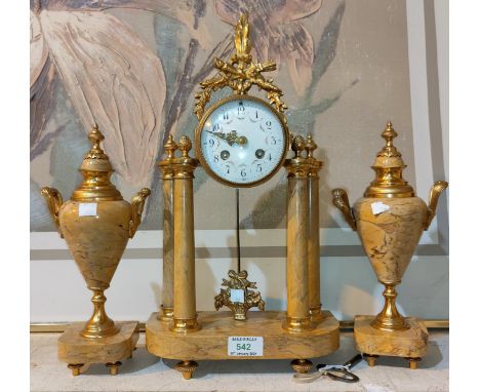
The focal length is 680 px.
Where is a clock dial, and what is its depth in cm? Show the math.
Pixel: (241, 141)
Opposite edges: (196, 135), (285, 146)
Size in the image = √((285 - 196)² + (146 - 135)²) = 90 px
Actual size ≈ 10.3 cm
Distance from the camera = focal length × actual size / size in the image = 680 × 10.3 / 90 = 77.8 cm
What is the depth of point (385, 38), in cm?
92.6
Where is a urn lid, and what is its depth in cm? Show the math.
Pixel: (96, 173)
Opposite edges: (95, 124), (96, 200)
Size in the image = √((96 - 95)² + (200 - 124)²) = 76 px
Actual size ≈ 8.9 cm
Distance from the camera = focal length × actual size / size in the image = 680 × 8.9 / 76 = 79.6 cm
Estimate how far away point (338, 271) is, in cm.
92.7
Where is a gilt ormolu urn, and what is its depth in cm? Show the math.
Pixel: (390, 225)
Opposite edges: (390, 122), (390, 329)
Size in the image = 329 - 122 = 207 px
Actual size ≈ 24.4 cm
Distance from the camera = focal length × actual size / size in the image = 680 × 24.4 / 207 = 80.2 cm
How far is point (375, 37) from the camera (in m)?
0.927
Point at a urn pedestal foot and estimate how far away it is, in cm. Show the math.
Pixel: (97, 347)
Opposite edges: (58, 352), (136, 341)
Size in the image = √((136 - 58)² + (352 - 341)²) = 79 px
Actual size ≈ 9.1 cm
Distance from the camera = focal length × actual size / size in the image = 680 × 9.1 / 79 = 78.3 cm
